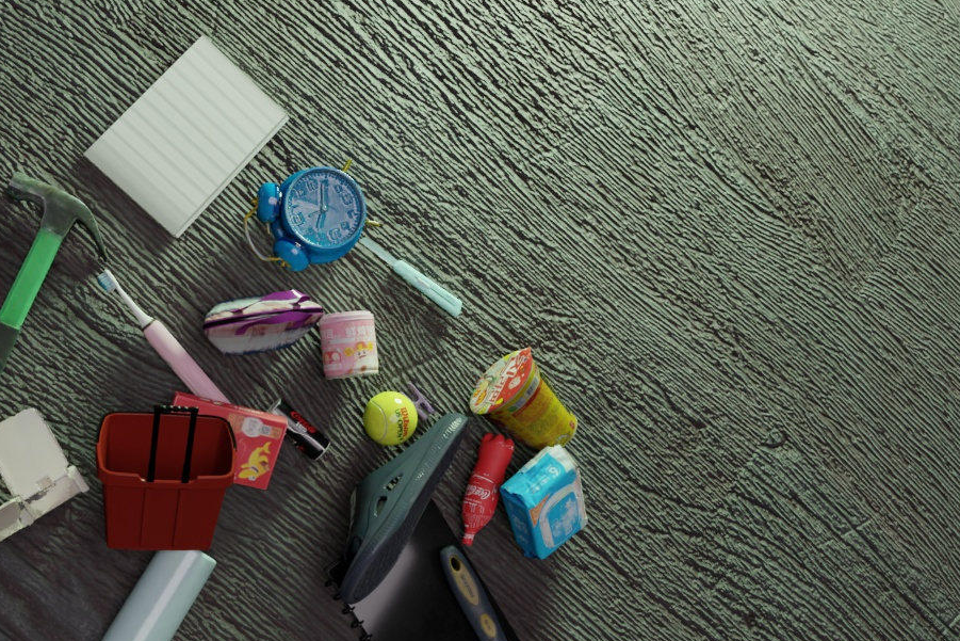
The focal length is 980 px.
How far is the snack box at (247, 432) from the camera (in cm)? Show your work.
Opposite edges: (172, 403), (286, 430)
Actual size: about 13.4 cm
Size in the image = sqrt((286 - 172)^2 + (430 - 403)^2) = 117 px
Distance = focal length * actual size / size in the image = 980 * 13.4 / 117 = 112.2 cm
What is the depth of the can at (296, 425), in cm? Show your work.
Opposite edges: (271, 406), (324, 453)
Actual size: about 8.4 cm
Size in the image = sqrt((324 - 271)^2 + (453 - 406)^2) = 71 px
Distance = focal length * actual size / size in the image = 980 * 8.4 / 71 = 115.9 cm
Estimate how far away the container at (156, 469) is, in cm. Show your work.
Opposite edges: (165, 405), (165, 551)
Actual size: about 15.3 cm
Size in the image = 551 - 405 = 146 px
Distance = focal length * actual size / size in the image = 980 * 15.3 / 146 = 102.7 cm
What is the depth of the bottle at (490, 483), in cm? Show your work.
Opposite edges: (500, 433), (465, 545)
Actual size: about 14.6 cm
Size in the image = sqrt((500 - 465)^2 + (545 - 433)^2) = 117 px
Distance = focal length * actual size / size in the image = 980 * 14.6 / 117 = 122.3 cm
